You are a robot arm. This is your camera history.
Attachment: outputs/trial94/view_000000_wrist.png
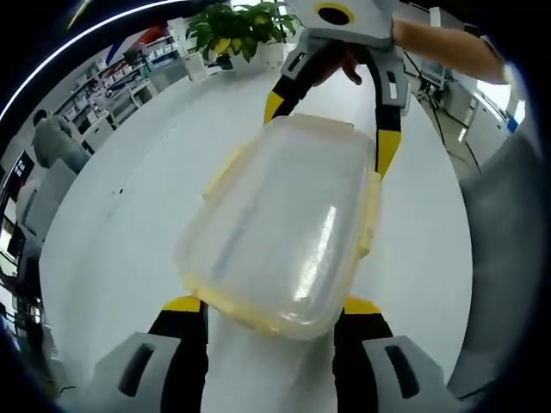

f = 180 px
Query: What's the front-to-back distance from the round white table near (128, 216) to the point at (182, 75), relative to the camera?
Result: 138.5 centimetres
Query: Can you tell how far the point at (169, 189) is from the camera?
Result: 24.5 centimetres
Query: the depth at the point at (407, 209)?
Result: 17.5 centimetres
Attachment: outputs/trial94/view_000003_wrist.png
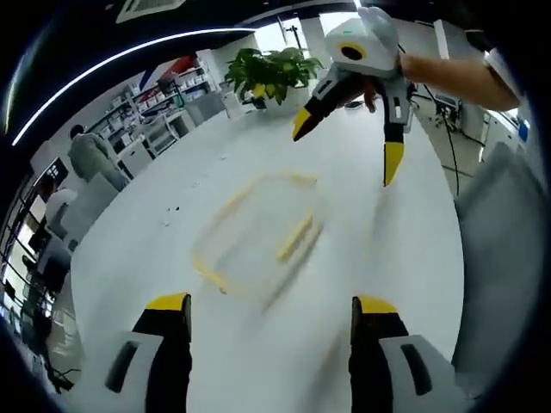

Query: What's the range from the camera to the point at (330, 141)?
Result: 45.2 centimetres
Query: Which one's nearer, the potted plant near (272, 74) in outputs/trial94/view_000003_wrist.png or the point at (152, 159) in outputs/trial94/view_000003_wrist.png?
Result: the potted plant near (272, 74) in outputs/trial94/view_000003_wrist.png
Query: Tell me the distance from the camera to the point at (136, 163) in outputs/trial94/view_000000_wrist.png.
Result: 31.2 centimetres
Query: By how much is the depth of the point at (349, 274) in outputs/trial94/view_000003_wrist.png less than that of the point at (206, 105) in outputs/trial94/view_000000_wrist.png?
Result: 18.2 centimetres
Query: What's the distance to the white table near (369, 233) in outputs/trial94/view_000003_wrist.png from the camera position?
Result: 24.5 centimetres
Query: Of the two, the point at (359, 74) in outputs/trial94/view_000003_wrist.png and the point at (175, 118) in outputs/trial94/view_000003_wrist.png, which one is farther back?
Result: the point at (175, 118) in outputs/trial94/view_000003_wrist.png
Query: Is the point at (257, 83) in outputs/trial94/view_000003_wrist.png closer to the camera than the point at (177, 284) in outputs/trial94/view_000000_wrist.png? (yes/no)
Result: no
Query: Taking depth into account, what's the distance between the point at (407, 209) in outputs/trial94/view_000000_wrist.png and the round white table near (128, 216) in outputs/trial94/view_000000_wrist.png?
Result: 40.3 centimetres
